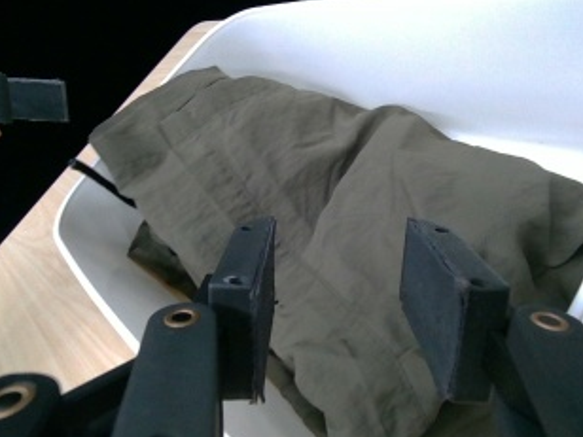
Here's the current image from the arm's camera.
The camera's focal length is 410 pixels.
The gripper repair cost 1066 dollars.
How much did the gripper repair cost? 1066 dollars
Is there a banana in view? No, there isn't.
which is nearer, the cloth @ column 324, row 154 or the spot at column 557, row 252 The spot at column 557, row 252 is the nearer one.
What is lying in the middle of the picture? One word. Cloth
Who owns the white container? The photo can't show that.
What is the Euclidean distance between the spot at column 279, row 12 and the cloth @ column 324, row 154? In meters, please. Roughly 0.105 m in a straight line.
